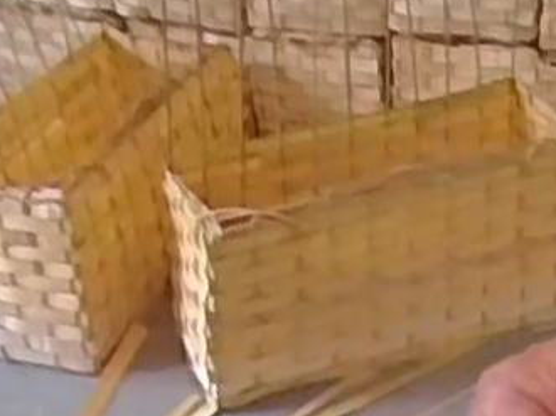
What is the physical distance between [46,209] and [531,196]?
19.24 inches

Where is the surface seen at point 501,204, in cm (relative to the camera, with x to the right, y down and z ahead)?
(22.3, -0.3, 119.6)

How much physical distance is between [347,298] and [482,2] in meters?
0.437

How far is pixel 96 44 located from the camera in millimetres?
1613

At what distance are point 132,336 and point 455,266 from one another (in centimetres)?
38.4

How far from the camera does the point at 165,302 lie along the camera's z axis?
54.81 inches

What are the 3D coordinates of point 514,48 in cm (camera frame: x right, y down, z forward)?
(28.0, -19.0, 142.3)

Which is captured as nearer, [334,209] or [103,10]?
[334,209]

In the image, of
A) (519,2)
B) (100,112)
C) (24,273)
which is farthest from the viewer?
(100,112)

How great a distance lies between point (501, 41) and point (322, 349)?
46.2cm

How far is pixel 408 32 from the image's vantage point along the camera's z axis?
57.87 inches

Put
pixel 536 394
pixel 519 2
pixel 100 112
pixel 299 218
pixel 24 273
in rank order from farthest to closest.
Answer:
pixel 100 112 → pixel 519 2 → pixel 24 273 → pixel 299 218 → pixel 536 394

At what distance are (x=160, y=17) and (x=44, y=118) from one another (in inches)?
8.39

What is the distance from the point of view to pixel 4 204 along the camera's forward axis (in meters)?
1.251

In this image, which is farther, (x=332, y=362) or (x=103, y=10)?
(x=103, y=10)

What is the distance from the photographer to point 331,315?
3.934 ft

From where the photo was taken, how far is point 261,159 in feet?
4.357

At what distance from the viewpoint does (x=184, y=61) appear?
1.546 m

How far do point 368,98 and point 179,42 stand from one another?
248 millimetres

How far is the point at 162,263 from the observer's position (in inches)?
55.10

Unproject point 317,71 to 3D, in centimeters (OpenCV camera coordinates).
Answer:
(5.1, -17.4, 154.6)

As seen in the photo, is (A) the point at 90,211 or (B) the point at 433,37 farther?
(B) the point at 433,37

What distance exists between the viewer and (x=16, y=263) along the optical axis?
1274mm
